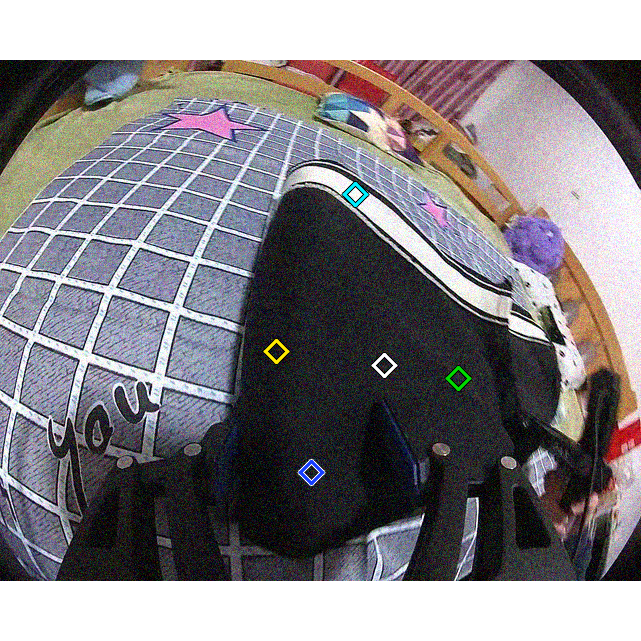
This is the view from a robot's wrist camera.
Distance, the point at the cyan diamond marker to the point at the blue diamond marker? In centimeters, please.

18.3 centimetres.

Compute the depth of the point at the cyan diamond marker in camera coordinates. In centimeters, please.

16.5 centimetres.

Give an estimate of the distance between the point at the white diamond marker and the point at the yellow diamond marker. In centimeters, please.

6.3 centimetres.

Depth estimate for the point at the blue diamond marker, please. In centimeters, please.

8.5 centimetres.

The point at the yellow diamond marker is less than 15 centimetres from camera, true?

Yes.

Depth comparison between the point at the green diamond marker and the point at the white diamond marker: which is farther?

The point at the green diamond marker.

